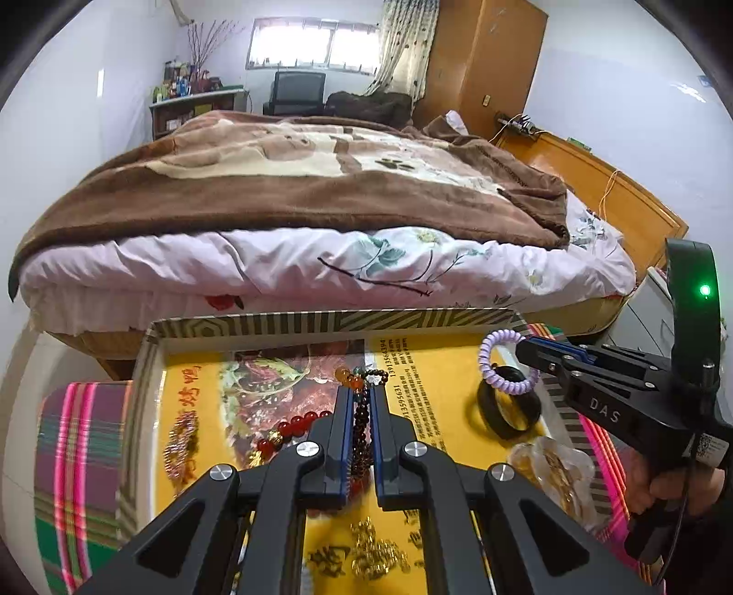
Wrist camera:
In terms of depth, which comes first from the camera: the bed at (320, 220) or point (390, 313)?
point (390, 313)
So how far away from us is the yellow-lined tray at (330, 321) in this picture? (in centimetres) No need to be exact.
Close to 22cm.
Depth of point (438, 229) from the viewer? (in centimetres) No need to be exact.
It's roughly 54cm from the lens.
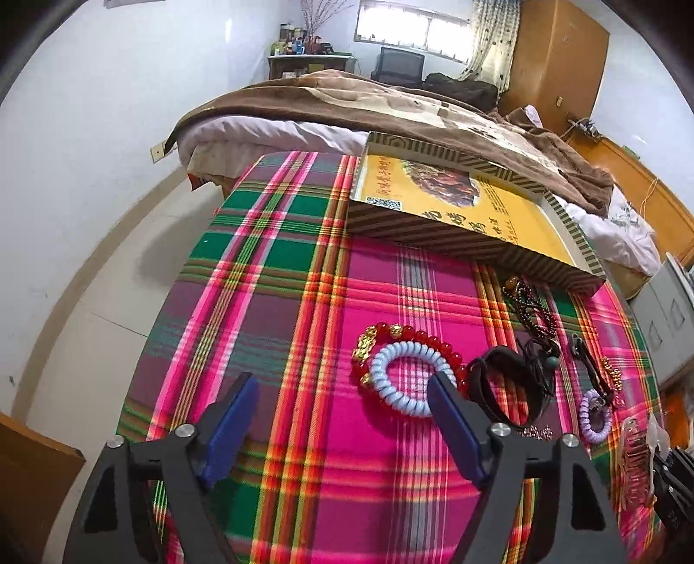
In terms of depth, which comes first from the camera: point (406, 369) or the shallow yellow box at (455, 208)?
point (406, 369)
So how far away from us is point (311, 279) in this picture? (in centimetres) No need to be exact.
Close to 20cm.
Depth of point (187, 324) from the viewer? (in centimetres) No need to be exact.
It's roughly 17cm from the lens.
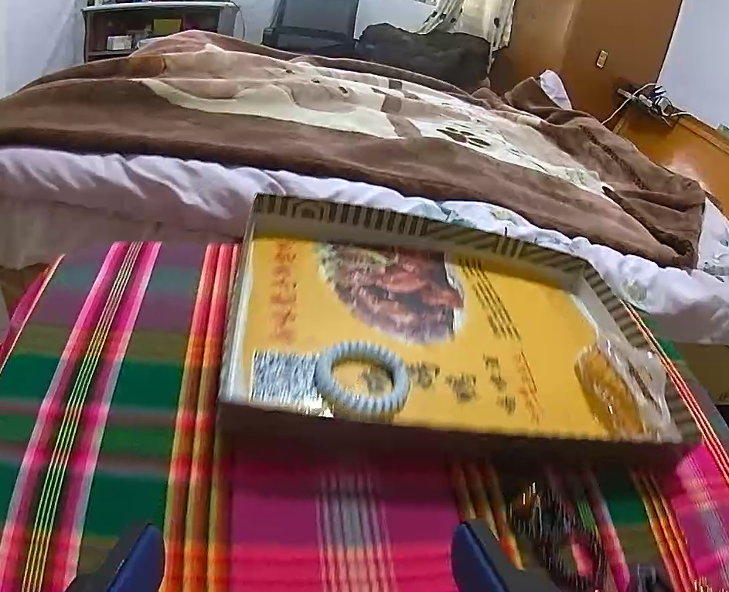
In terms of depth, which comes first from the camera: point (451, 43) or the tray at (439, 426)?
the tray at (439, 426)
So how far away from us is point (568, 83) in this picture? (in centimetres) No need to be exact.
Close to 193cm.
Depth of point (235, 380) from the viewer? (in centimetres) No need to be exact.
It's roughly 25cm from the lens.
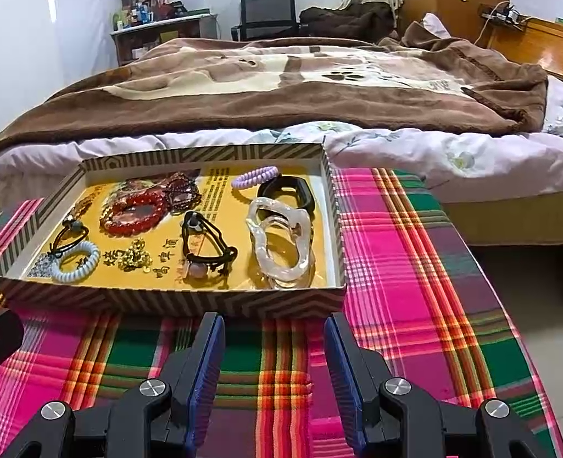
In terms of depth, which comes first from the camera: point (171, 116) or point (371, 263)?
point (371, 263)
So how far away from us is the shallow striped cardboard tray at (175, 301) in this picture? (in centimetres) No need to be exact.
Close to 23cm.
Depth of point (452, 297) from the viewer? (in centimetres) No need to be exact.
It's roughly 25cm from the lens.
